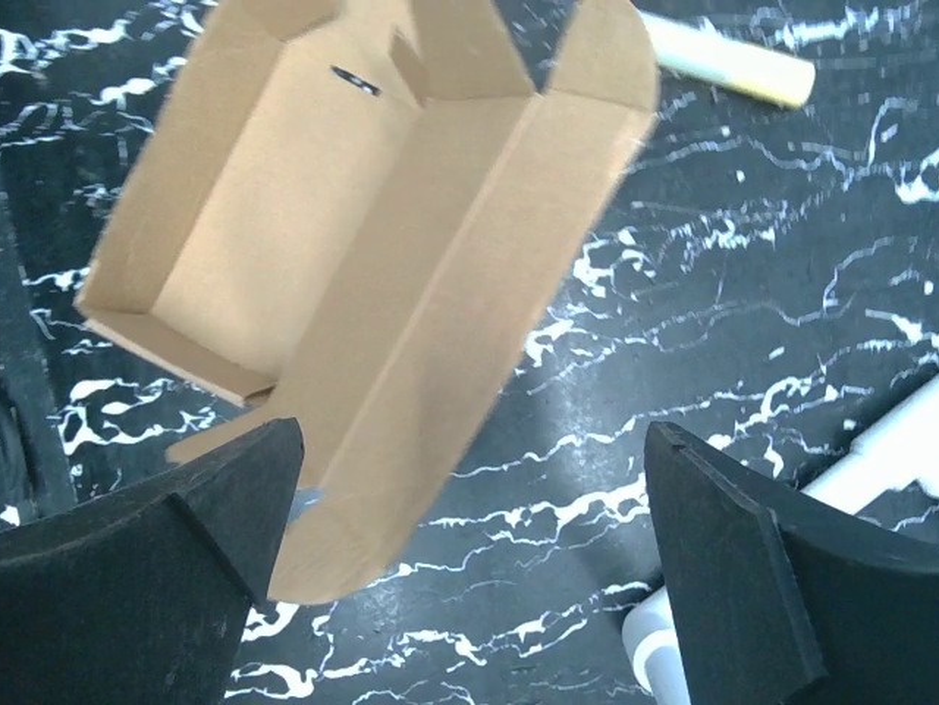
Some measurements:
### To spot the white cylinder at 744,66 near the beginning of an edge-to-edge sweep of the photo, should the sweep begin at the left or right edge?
right

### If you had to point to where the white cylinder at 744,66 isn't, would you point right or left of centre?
left

